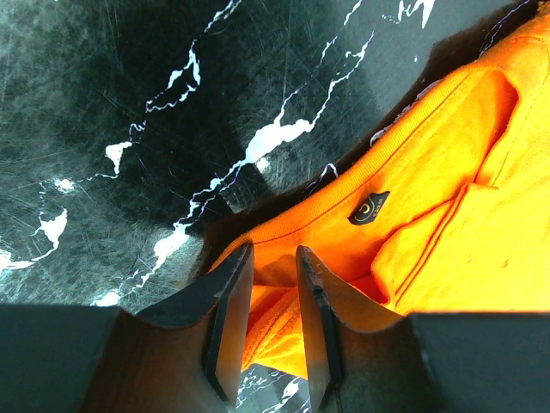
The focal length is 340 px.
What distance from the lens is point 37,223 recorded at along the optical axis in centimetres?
10.7

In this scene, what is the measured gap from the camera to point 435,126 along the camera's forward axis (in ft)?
0.465

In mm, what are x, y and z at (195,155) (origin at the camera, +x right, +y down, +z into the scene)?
(-28, -19, 115)

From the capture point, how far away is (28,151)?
0.306 ft

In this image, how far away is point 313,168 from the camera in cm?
14.0

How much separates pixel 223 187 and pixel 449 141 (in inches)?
4.26

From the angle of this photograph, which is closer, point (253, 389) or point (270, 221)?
point (270, 221)

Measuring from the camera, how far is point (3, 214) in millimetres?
101

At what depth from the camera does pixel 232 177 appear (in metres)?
0.127

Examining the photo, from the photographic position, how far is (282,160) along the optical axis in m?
0.131

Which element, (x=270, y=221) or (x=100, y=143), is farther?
(x=270, y=221)

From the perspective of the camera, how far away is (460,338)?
32 mm

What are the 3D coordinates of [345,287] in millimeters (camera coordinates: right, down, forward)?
(20, 22, 95)

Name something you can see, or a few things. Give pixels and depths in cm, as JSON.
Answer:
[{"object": "small dark label", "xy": [369, 208], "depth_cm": 15.3}]

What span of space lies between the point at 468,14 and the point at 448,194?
92mm

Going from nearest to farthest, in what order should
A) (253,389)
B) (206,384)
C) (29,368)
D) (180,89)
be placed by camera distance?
1. (29,368)
2. (206,384)
3. (180,89)
4. (253,389)

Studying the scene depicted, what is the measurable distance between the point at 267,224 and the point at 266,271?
28 mm

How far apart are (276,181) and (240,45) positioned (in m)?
0.054
